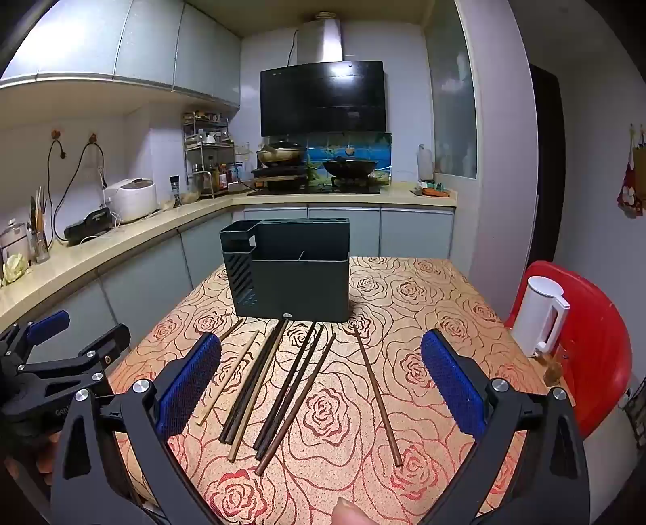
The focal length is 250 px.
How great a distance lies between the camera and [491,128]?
68.2 cm

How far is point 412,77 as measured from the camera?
127.9 centimetres

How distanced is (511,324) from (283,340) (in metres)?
0.866

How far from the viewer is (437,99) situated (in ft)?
3.953

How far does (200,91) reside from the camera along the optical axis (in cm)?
108.9

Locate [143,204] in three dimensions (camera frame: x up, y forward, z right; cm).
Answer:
(29.3, 96.3, -86.6)

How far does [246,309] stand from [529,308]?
2.461ft

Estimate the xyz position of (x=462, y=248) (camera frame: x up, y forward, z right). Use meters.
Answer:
(0.074, 1.011, 0.648)

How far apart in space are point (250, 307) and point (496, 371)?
1.376 ft

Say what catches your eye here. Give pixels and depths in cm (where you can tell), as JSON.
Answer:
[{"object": "red chair", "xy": [598, 347]}, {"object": "dark utensil holder", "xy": [291, 279], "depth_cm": 39.4}, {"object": "white kettle", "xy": [541, 319]}]

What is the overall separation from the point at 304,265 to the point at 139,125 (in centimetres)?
141.4

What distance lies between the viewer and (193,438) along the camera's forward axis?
203 mm

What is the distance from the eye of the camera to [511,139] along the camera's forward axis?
674 mm

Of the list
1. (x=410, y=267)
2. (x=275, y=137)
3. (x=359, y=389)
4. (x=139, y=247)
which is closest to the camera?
(x=359, y=389)

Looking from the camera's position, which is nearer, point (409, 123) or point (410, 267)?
point (410, 267)

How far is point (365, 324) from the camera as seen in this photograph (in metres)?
0.410

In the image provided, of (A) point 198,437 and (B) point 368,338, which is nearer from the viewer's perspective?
(A) point 198,437

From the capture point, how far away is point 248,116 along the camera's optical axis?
158.3 centimetres
